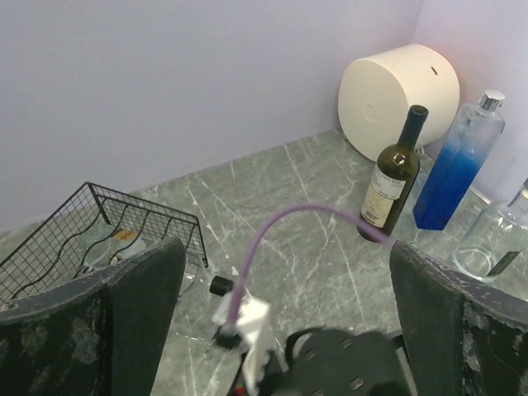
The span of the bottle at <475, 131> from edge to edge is 75 mm.
